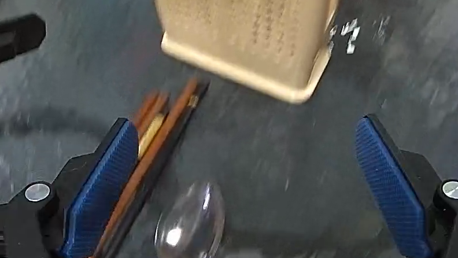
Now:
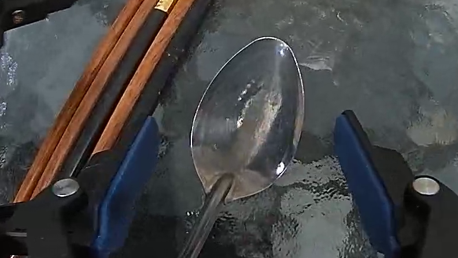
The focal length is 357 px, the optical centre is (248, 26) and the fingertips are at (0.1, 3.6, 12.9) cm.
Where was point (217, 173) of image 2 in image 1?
out of view
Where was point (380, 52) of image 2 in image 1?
[304, 182]
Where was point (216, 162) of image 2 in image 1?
[169, 252]
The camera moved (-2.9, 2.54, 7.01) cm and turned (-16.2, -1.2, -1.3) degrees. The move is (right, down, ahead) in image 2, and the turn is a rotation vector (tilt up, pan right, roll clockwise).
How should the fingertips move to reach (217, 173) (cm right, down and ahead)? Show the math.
Same point in image 1: out of view, so can't triangulate
Depth: about 11.1 cm
Right of the camera: about -1.0 cm
Down from the camera: about 4.9 cm
Offset = (right, down, depth) - fingertips = (-1.0, 4.9, 11.1) - (0.1, 3.6, 12.9) = (-1.1, 1.3, -1.8) cm
Between the fingers? yes
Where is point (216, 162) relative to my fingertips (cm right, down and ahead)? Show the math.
Same point in image 1: (169, 252)
Lens distortion: too large to triangulate
Depth: about 11.1 cm
Right of the camera: about -1.0 cm
Down from the camera: about 4.5 cm
Offset = (right, down, depth) - fingertips = (-1.0, 4.5, 11.1) - (0.1, 3.6, 12.9) = (-1.1, 0.9, -1.8) cm
Between the fingers? yes
